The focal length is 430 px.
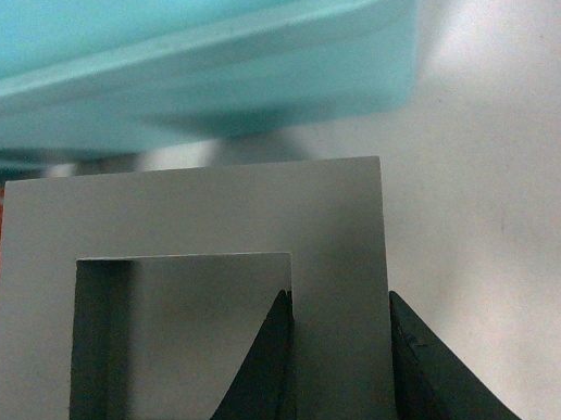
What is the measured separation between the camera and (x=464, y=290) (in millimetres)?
168

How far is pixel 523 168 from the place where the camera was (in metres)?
0.163

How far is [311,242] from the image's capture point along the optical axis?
90mm

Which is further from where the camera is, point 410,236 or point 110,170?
point 110,170

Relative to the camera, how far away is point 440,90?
174 mm

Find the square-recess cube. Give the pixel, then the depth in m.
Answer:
(198, 212), 0.094 m

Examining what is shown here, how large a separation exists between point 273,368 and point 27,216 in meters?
0.067

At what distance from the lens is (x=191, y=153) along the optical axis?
0.689ft

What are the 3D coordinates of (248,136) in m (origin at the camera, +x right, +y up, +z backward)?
(-0.015, 0.034, -0.200)

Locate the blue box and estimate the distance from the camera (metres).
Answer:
(209,61), 0.102 metres

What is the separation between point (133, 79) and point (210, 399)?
0.081 meters

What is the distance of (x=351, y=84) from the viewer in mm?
132

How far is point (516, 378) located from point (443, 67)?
0.407 feet

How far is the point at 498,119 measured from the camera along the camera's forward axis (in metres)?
0.166

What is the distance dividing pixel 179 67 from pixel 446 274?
0.127 meters

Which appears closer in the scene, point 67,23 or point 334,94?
point 334,94

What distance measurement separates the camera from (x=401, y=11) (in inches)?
3.29

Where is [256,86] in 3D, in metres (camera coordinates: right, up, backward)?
(-0.007, 0.036, -0.126)

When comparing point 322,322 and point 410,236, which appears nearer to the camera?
point 322,322
